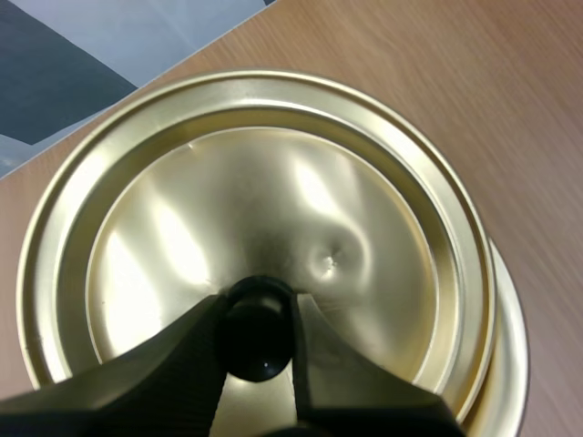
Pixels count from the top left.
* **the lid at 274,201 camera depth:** 6.0 in
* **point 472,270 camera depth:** 5.3 in
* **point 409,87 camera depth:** 8.8 in
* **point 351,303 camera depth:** 5.9 in
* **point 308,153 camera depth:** 5.9 in
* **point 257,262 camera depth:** 5.9 in
